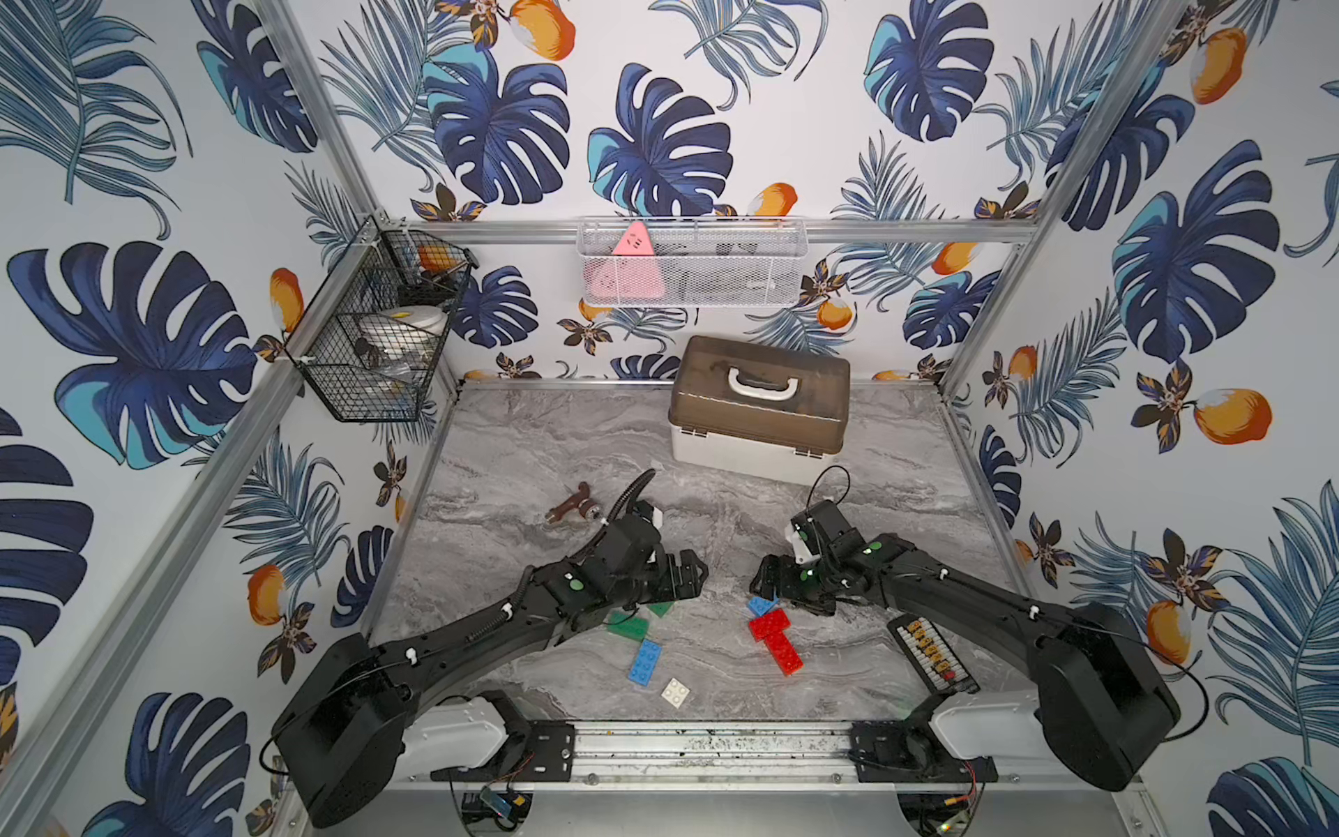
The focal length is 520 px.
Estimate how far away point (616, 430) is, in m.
1.151
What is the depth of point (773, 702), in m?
0.807
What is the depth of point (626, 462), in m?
1.100
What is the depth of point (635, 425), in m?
1.161
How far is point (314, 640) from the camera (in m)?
0.801
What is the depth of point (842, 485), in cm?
106.5
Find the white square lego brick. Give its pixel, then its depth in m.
(676, 692), 0.801 m
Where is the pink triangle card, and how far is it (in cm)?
(626, 273), 88.3 cm
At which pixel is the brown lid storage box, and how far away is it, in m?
(752, 409), 0.915 m
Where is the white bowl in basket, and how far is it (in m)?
(432, 318), 0.851 m
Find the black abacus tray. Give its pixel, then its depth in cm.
(919, 637), 85.0 cm
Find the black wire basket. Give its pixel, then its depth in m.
(370, 348), 0.836 m
